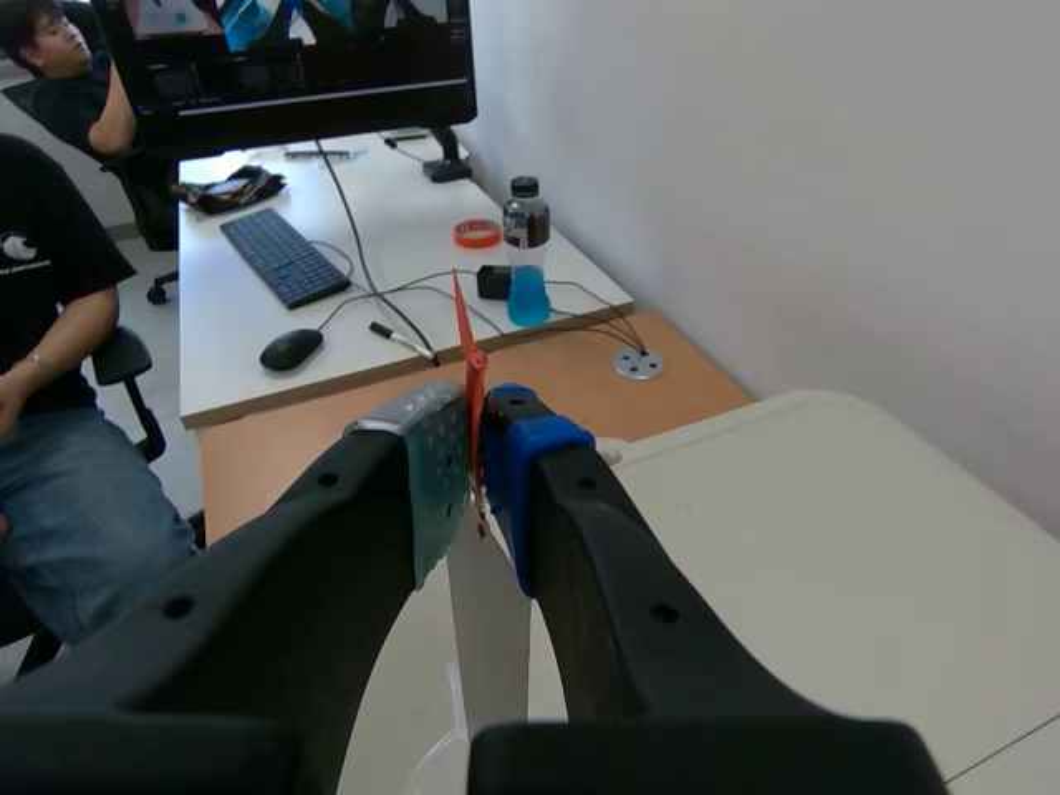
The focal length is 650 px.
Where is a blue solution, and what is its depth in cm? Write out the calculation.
Position in the image: (527, 298)
Edges: (529, 265), (529, 325)
Span in pixels = 325 − 265 = 60 px
Physical span ≈ 9.8 cm
Distance from the camera = focal length × physical span ÷ span in pixels = 650 × 9.8 ÷ 60 = 106.2 cm
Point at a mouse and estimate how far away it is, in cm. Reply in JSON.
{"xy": [285, 355], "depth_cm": 95.0}
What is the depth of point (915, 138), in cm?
57.4
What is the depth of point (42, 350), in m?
1.039
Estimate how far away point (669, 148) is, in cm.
91.1
